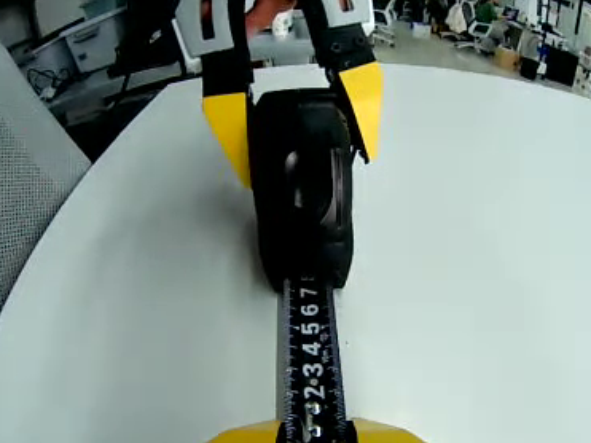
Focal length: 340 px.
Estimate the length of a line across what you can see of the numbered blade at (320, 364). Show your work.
Actual span ≈ 2.2 cm
Opposite edges: (285, 364), (340, 364)
Apparent span = 340 − 285 = 55 px
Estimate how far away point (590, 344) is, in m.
0.138
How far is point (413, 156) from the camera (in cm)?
26.7
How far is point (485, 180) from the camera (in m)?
0.242
